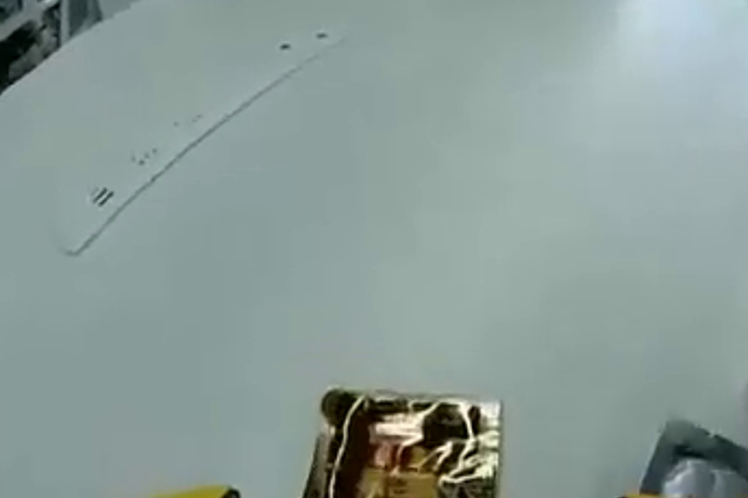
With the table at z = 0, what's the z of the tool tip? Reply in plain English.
The tool tip's height over the table is 2.5 centimetres.
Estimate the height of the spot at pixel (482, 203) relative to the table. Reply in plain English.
Measured up from the table, the spot at pixel (482, 203) is at 0.0 centimetres.
